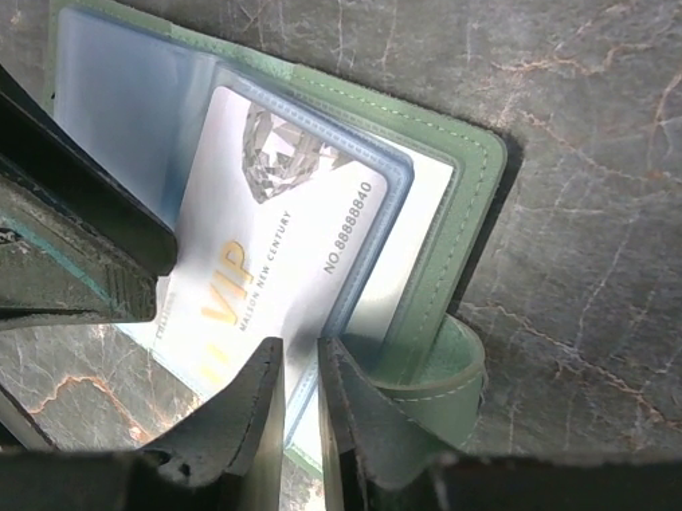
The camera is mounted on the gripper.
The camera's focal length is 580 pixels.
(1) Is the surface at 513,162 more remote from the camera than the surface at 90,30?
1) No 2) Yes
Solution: 1) No
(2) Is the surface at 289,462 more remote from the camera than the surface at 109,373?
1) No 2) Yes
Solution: 1) No
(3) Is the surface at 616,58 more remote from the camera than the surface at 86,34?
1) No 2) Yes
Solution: 1) No
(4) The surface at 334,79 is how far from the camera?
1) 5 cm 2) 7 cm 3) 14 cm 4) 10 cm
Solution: 3) 14 cm
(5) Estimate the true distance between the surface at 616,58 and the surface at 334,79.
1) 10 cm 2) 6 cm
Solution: 2) 6 cm
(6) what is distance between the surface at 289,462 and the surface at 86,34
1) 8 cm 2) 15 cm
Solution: 2) 15 cm
